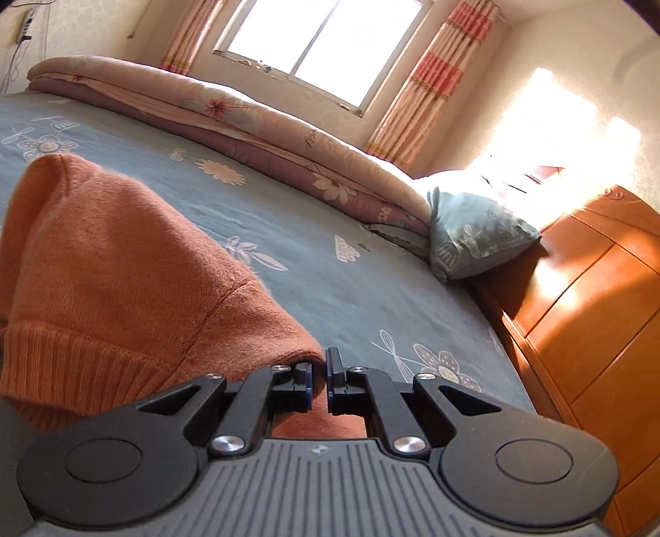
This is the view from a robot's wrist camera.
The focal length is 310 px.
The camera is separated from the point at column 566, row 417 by 1.5 ft.
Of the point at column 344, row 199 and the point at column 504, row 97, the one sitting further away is the point at column 504, row 97.
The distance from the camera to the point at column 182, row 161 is 2.3 ft.
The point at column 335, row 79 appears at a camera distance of 7.1 ft.
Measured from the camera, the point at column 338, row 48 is 6.6 ft away.
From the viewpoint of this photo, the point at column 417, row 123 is 6.8 ft away.
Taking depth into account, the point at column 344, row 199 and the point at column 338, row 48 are 6.4 ft apart.
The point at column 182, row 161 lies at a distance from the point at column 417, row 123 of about 6.6 ft.
